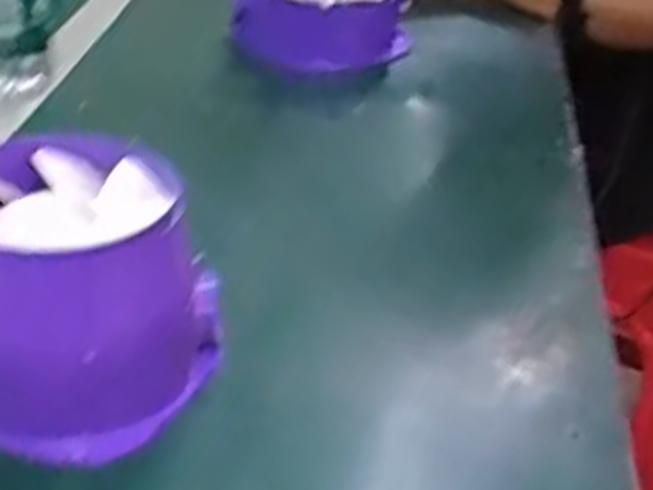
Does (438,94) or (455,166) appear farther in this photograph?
(438,94)

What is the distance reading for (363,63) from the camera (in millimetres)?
894

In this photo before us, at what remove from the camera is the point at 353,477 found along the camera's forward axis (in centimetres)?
46.7

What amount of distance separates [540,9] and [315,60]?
0.818 feet

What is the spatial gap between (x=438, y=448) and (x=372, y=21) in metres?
0.49

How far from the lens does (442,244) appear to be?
2.137 ft

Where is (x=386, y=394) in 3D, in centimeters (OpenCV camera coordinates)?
(2.9, 7.1, 51.6)

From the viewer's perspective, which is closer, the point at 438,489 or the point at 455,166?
the point at 438,489

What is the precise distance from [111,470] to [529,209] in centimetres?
32.2

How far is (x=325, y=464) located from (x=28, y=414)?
13.2 cm

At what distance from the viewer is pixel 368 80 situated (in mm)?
898

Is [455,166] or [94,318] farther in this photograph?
[455,166]

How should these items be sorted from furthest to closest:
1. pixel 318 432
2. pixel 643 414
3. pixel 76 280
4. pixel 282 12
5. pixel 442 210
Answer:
pixel 643 414 → pixel 282 12 → pixel 442 210 → pixel 318 432 → pixel 76 280

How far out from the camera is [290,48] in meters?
0.89

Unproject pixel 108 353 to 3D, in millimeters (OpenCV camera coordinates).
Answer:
(-94, 47, 463)

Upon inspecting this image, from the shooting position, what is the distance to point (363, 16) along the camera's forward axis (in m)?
0.89

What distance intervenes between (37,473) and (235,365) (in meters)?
0.11

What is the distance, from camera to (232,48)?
905mm

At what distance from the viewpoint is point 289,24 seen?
0.89 meters

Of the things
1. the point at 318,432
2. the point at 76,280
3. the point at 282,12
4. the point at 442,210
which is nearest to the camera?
the point at 76,280

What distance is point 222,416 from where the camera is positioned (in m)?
0.51

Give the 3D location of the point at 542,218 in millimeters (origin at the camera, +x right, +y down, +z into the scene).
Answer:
(132, -16, 673)

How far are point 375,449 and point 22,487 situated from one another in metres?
0.15
